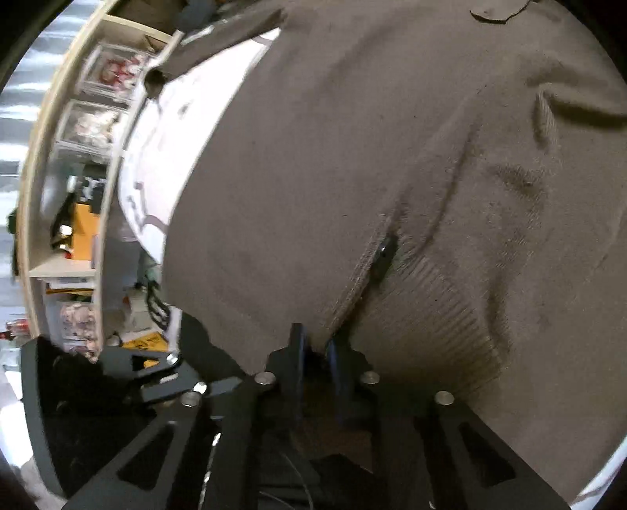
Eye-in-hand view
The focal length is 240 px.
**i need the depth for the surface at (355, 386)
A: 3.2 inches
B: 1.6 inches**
A: 3.2 inches

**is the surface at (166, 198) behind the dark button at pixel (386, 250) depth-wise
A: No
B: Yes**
B: Yes

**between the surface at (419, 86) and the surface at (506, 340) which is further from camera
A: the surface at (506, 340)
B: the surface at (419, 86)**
B: the surface at (419, 86)

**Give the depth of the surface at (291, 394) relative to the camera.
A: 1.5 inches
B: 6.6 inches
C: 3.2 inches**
C: 3.2 inches

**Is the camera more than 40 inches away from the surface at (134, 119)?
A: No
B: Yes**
A: No

